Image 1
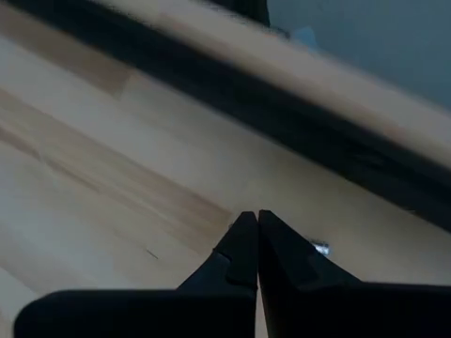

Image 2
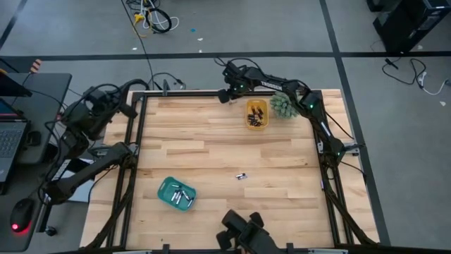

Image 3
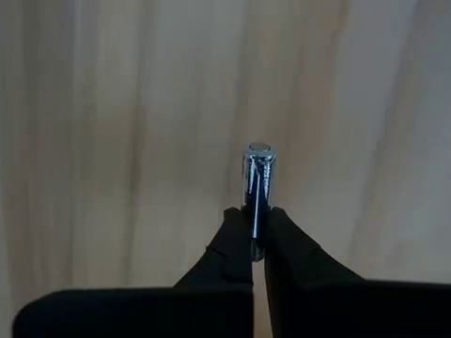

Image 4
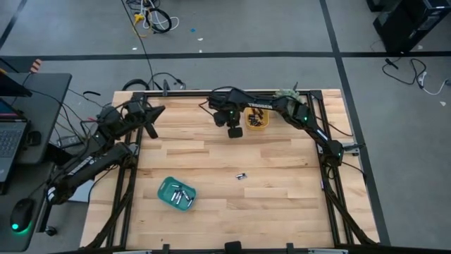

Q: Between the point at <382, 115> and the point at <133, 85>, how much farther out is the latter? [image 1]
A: 3 cm.
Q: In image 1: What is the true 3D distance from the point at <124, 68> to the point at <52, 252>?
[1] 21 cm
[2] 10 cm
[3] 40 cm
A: 2
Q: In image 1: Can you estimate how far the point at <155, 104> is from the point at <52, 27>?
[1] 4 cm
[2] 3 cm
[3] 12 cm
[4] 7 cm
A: 4
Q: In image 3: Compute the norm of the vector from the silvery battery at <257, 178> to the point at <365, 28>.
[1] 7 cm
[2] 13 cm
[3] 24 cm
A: 1
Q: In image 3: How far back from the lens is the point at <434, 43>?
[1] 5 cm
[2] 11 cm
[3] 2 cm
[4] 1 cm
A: 2
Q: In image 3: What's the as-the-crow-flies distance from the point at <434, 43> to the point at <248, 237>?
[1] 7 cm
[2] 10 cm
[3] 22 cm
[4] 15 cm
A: 2
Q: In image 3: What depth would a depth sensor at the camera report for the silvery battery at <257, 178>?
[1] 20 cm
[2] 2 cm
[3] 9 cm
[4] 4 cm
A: 3
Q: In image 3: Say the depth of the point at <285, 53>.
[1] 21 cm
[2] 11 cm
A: 2
